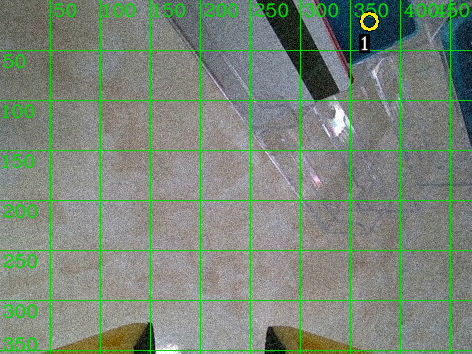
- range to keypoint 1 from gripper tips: 14.7 centimetres
